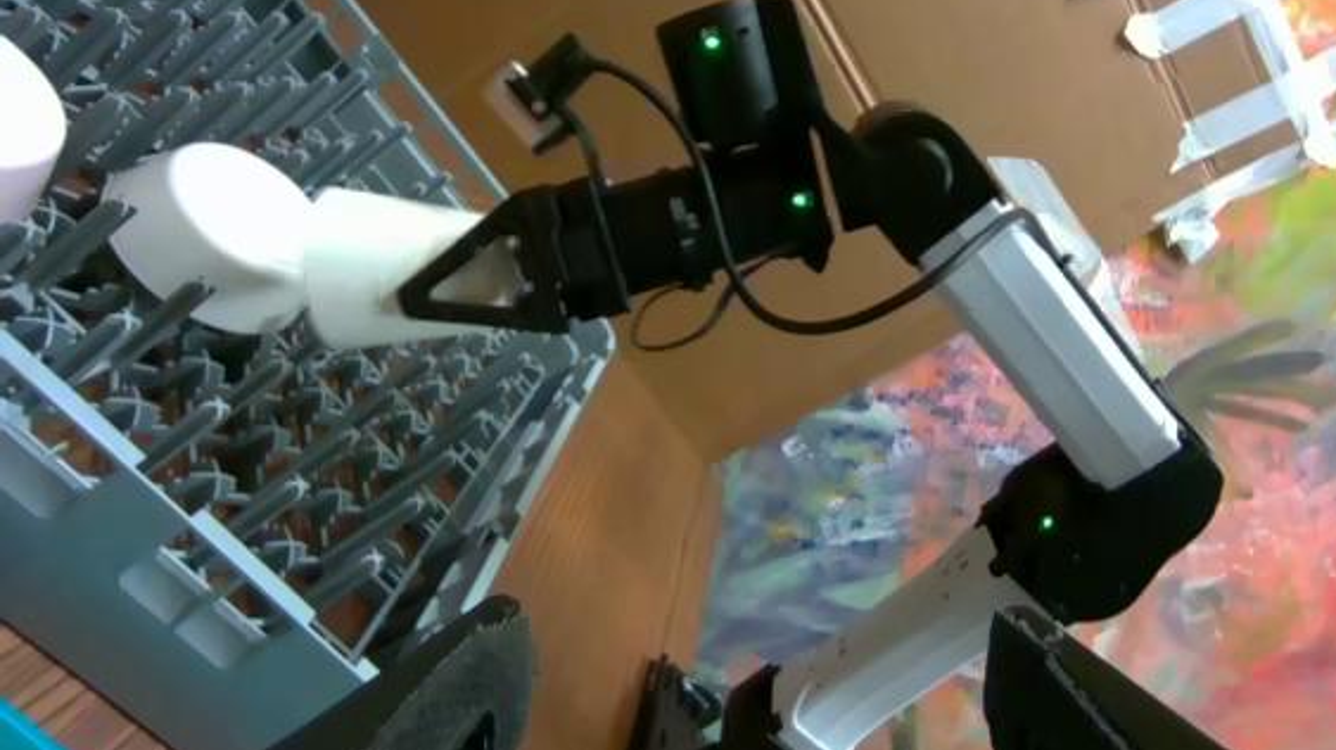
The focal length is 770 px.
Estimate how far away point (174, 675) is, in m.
0.343
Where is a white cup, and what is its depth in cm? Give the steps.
Location: (214, 231)
Edges: (199, 321), (209, 143)
Size in the image = √((209 − 199)² + (321 − 143)²) = 178 px
Physical size ≈ 10.4 cm
Distance = focal length × physical size ÷ size in the image = 770 × 10.4 ÷ 178 = 45.0 cm
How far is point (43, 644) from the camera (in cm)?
33.5
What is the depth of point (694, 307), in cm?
102.8
